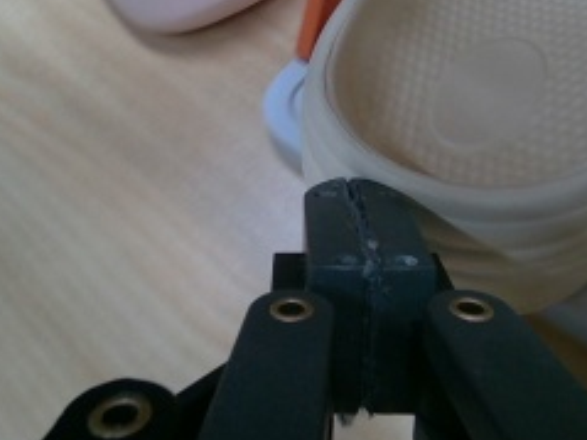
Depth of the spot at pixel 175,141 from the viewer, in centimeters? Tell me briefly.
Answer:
The spot at pixel 175,141 sits 20.0 centimeters from the camera.
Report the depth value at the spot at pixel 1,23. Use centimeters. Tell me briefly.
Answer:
From the lens, the spot at pixel 1,23 is about 26.1 centimeters away.
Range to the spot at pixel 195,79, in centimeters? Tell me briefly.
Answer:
The distance from the camera to the spot at pixel 195,79 is 21.4 centimeters.
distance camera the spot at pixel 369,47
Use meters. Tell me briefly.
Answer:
The spot at pixel 369,47 is at a depth of 0.130 meters.
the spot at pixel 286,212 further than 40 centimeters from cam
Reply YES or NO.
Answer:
NO
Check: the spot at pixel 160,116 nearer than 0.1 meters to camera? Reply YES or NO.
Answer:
NO
